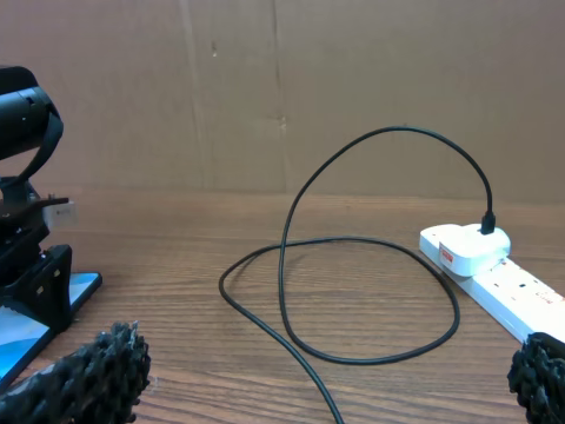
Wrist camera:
side shift to align with the white power strip ... 0.167 m to the right.
the white power strip distance to camera ... 0.341 m.
